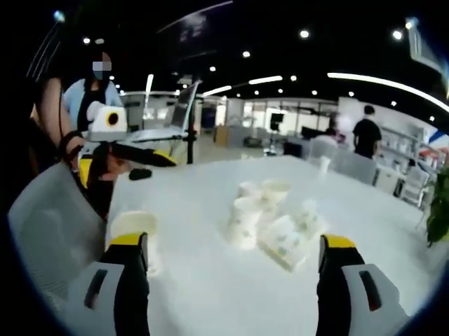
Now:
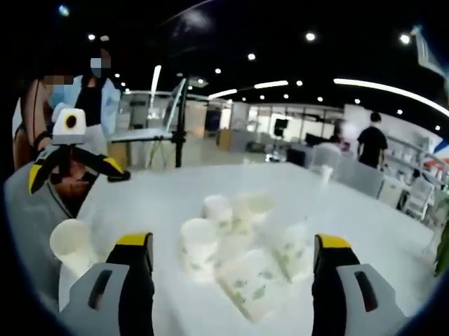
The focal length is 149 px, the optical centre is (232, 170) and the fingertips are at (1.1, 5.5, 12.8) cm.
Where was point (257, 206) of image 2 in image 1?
[278, 188]
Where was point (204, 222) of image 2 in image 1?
[248, 199]
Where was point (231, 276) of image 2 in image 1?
[271, 236]
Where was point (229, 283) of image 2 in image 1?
[268, 243]
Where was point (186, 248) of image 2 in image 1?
[240, 219]
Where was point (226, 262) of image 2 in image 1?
[263, 229]
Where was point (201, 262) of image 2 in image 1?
[249, 229]
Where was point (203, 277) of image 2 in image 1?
[248, 244]
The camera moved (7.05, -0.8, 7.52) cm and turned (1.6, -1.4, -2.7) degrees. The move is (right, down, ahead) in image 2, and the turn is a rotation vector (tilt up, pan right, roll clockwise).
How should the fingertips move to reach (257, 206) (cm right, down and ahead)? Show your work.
Match in image 1: (278, 188)
Lens distortion: too large to triangulate
Depth ≈ 26.0 cm
Right of the camera ≈ 4.5 cm
Down from the camera ≈ 6.5 cm
From the fingertips = (right, down, depth) - fingertips = (4.5, 6.5, 26.0) - (1.1, 5.5, 12.8) = (3.4, 1.0, 13.2) cm
Between the fingers? no
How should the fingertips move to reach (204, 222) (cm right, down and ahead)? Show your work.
Match in image 1: (248, 199)
Lens distortion: small
Corrected for the turn = (248, 199) rotated by (-1.6, 1.4, 2.7) degrees = (250, 204)
Parallax in x = 250 - 204 = 46 px
Pixels from centre = 250 - 232 = 18 px
Depth = (focal length · move right - pixels from centre · move ahead) / parallax = (149 · 7.05 - 18 · 7.52) / 46 = (1050.45 - 135.36) / 46 = 915.09 / 46 = 19.9 cm
Right of the camera ≈ -3.9 cm
Down from the camera ≈ 7.3 cm
From the fingertips = (right, down, depth) - fingertips = (-3.9, 7.3, 19.9) - (1.1, 5.5, 12.8) = (-5.0, 1.8, 7.1) cm
Between the fingers? no
